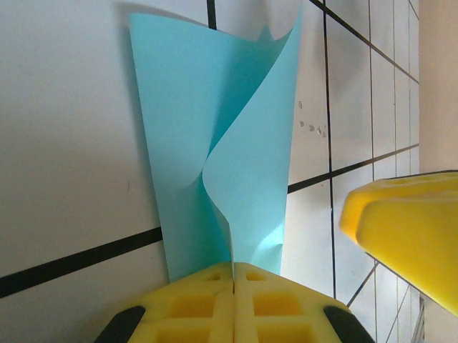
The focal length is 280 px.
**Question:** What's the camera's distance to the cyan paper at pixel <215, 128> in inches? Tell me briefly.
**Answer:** It's roughly 3.7 in from the lens.

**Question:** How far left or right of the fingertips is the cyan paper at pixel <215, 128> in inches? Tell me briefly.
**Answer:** It comes to 0.2 in left.

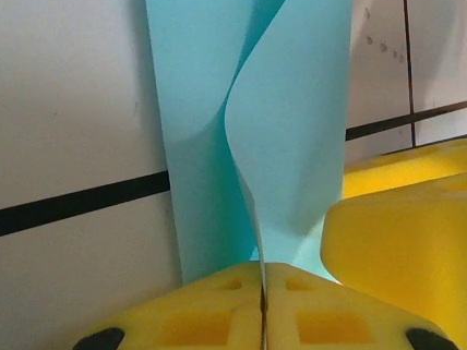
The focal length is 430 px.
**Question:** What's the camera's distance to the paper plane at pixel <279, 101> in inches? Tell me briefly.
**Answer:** It's roughly 4.1 in from the lens.

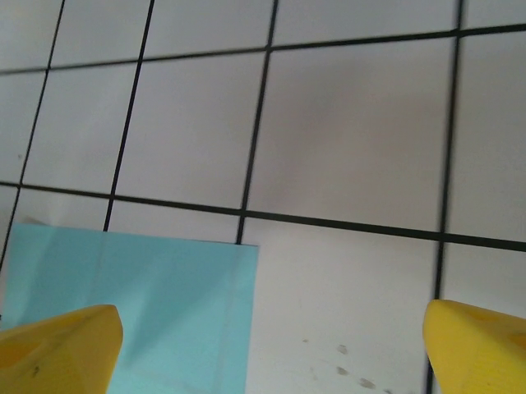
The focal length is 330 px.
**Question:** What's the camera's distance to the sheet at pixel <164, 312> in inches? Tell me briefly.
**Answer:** It's roughly 7.5 in from the lens.

